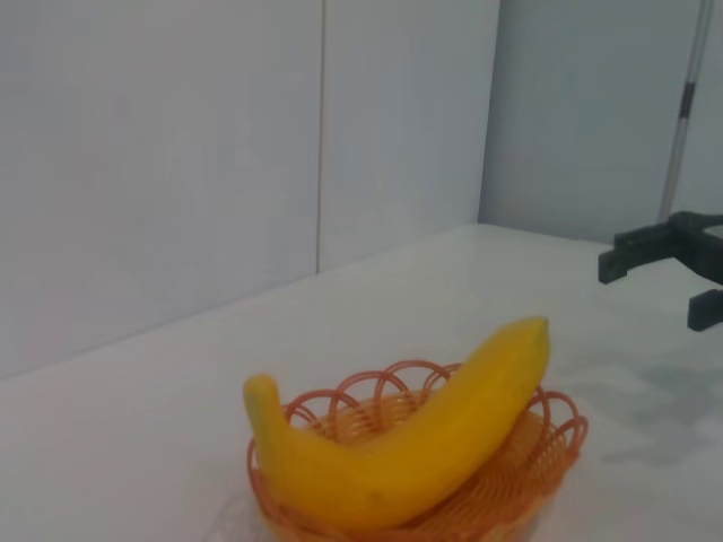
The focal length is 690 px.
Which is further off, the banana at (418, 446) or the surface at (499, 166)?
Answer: It's the surface at (499, 166).
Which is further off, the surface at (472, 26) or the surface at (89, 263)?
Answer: It's the surface at (472, 26).
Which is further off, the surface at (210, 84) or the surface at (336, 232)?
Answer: It's the surface at (336, 232).
